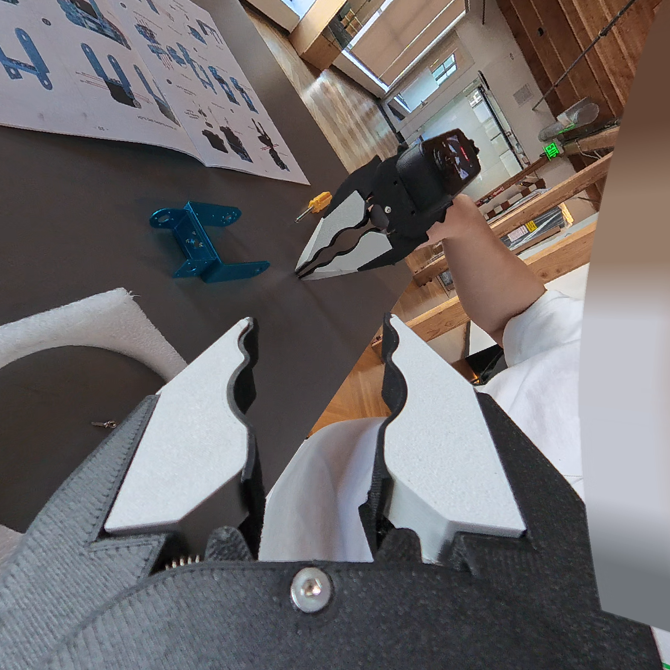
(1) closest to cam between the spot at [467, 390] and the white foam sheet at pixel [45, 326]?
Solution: The spot at [467, 390].
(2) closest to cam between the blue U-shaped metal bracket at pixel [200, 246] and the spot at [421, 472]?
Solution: The spot at [421, 472].
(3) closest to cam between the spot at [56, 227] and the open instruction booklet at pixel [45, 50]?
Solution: The spot at [56, 227].
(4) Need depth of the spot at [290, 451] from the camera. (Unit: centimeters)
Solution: 25.4 centimeters.
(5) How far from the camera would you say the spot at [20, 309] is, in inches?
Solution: 6.4 inches.
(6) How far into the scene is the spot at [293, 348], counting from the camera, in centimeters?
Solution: 31.3 centimeters.
